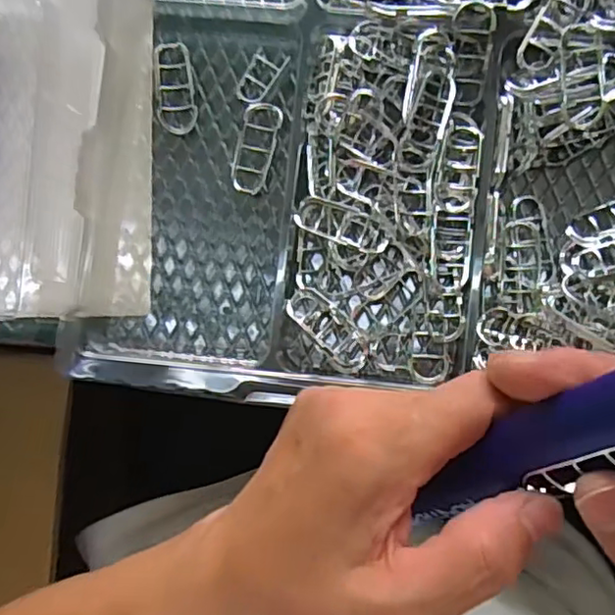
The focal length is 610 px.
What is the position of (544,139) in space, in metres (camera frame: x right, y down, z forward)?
(0.130, -0.091, 0.328)

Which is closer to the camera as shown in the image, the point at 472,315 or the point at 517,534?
the point at 517,534

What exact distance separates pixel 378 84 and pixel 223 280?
141mm

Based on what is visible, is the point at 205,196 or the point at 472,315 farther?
the point at 205,196

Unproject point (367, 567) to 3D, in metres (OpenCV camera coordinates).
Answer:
(0.020, 0.082, 0.193)

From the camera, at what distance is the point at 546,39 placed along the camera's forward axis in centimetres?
32.8

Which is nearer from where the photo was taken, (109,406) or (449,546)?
(449,546)

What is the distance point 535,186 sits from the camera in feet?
1.122

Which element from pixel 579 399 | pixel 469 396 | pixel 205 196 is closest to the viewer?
pixel 579 399

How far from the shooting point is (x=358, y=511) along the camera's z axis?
0.195 metres

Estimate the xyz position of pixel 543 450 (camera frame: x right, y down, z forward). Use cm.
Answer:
(7.6, 4.6, 19.1)

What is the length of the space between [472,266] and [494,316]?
31 mm

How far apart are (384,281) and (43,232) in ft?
0.650

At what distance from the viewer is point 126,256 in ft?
1.189

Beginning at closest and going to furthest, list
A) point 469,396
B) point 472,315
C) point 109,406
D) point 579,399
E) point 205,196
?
point 579,399 → point 469,396 → point 472,315 → point 205,196 → point 109,406

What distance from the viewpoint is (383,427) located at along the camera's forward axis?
20.0 cm

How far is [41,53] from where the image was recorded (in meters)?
0.360

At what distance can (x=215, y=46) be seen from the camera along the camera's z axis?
36.6 cm

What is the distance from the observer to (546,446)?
0.190 m

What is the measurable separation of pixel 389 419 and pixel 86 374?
0.192m

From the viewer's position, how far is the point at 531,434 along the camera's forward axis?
195 mm

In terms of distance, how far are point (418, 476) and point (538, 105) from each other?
230mm
